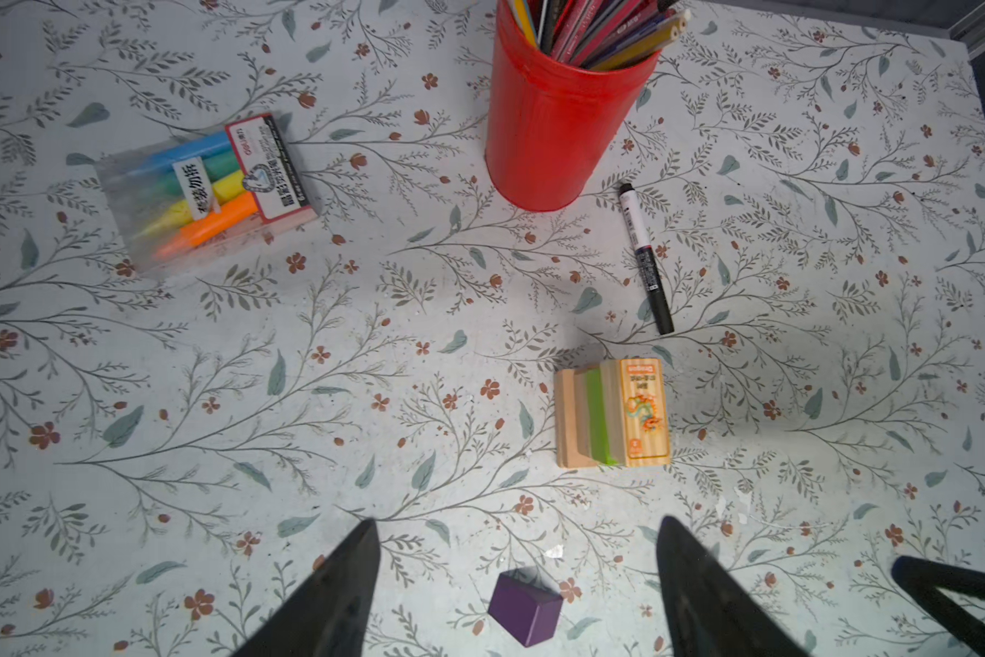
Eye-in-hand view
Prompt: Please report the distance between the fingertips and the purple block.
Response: The purple block is 23.7 centimetres away.

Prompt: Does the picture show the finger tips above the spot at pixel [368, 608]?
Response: Yes.

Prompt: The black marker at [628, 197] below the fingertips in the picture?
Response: No.

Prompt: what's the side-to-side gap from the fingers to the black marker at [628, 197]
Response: About 11.4 centimetres to the right, I think.

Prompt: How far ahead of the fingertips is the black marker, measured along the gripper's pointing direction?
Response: Looks like 31.9 centimetres.

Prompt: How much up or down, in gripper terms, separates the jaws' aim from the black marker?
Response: Shift 3.2 centimetres up to line up.

